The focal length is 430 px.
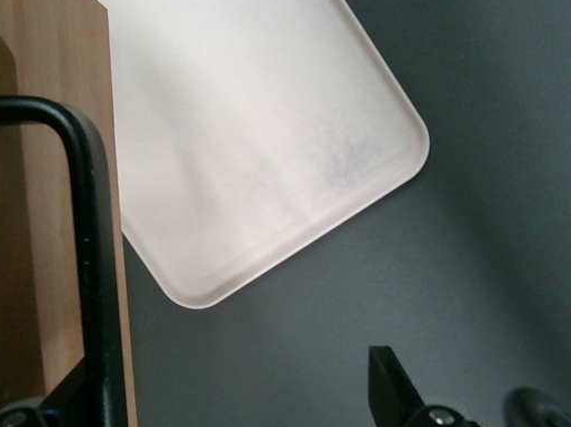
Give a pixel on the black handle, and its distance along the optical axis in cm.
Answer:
(93, 274), 11.3 cm

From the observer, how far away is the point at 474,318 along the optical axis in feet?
1.267

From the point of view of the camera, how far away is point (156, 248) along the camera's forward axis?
0.381 meters

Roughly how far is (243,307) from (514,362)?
247mm

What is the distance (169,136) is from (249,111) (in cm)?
7.4

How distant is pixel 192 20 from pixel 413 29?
18.6cm

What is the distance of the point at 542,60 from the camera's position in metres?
0.358

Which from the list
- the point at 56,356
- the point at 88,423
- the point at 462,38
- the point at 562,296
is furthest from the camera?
the point at 562,296

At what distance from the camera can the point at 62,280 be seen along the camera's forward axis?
0.523 ft

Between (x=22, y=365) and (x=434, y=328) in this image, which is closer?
(x=22, y=365)

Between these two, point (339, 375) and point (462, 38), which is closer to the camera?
point (462, 38)

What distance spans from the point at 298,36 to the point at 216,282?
0.226 metres

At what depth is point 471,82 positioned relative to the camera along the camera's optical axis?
36.1 centimetres

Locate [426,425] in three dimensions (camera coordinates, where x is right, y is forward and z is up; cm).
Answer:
(3.1, 9.6, -4.7)

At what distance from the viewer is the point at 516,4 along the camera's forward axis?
35.3 centimetres

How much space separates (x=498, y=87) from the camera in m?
0.361

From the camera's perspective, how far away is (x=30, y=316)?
137 mm

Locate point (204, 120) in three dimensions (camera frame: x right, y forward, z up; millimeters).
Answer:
(-70, 368, 81)
